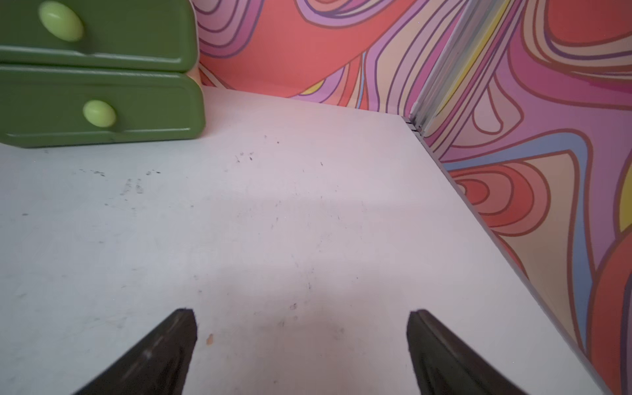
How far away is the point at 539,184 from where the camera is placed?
0.281 metres

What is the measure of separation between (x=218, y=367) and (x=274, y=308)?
0.049 metres

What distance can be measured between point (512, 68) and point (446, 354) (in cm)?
42.3

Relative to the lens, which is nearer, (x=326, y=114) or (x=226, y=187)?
(x=226, y=187)

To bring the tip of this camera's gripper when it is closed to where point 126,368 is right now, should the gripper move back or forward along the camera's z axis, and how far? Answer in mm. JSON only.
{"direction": "back", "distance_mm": 32}

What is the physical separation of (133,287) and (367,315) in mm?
183

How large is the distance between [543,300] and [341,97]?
1.426 feet

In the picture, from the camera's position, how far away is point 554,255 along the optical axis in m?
0.262

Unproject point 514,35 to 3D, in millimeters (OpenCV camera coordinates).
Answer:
(302, -221, 322)

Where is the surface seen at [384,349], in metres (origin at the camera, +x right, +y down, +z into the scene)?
(0.060, 0.111, 0.173)

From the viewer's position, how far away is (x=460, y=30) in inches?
15.90

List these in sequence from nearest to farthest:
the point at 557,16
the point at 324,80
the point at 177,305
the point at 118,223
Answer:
1. the point at 177,305
2. the point at 118,223
3. the point at 557,16
4. the point at 324,80

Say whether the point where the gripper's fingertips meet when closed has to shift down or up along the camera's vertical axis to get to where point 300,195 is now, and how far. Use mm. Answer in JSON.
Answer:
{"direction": "up", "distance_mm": 53}

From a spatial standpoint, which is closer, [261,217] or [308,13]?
[261,217]

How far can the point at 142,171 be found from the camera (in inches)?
9.23

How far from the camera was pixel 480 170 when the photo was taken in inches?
14.29

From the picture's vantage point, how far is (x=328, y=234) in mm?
232

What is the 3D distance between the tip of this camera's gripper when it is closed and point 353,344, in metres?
0.099

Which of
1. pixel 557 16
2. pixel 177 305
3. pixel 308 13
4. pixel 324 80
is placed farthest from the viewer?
pixel 324 80

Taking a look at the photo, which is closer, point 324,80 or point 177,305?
point 177,305

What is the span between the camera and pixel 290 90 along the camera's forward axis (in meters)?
0.452

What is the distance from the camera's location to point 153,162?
246 mm

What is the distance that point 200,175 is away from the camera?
24.8 cm

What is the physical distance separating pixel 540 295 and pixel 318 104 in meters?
0.420

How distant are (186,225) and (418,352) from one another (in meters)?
0.198

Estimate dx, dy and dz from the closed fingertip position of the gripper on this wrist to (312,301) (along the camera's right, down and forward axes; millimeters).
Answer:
(3, 30, 89)

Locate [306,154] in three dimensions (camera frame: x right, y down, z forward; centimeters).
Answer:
(-0.2, -5.7, 31.7)
